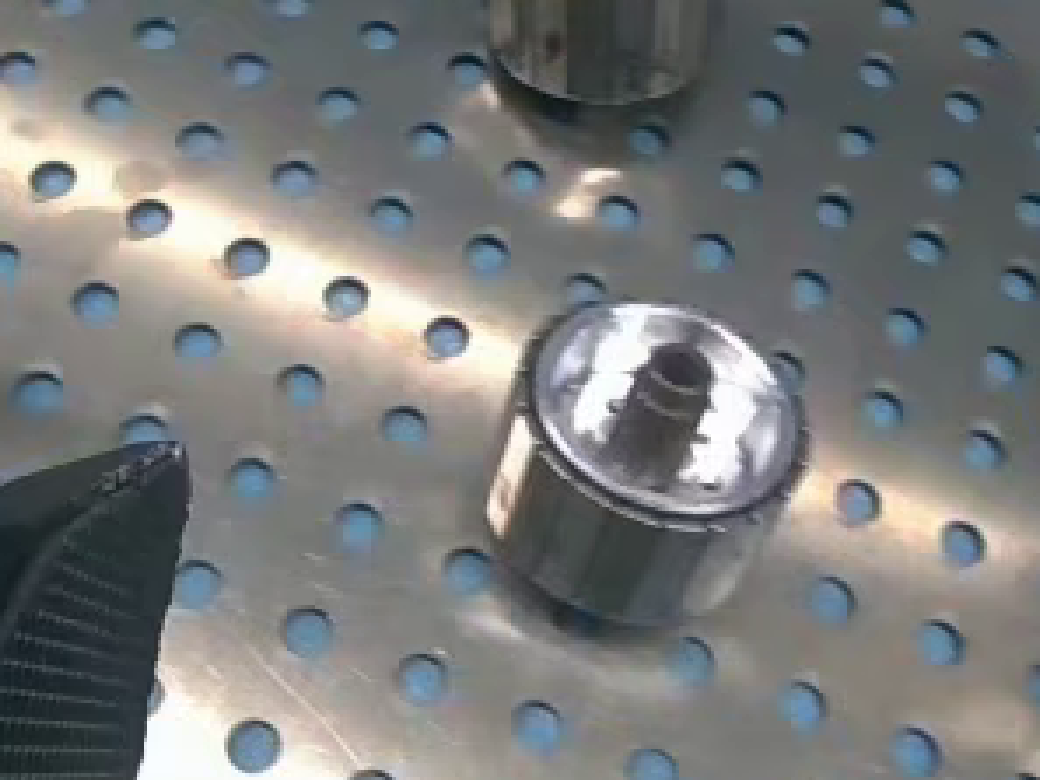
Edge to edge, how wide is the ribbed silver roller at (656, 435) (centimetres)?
3.5
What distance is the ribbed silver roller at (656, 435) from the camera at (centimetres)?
16.7
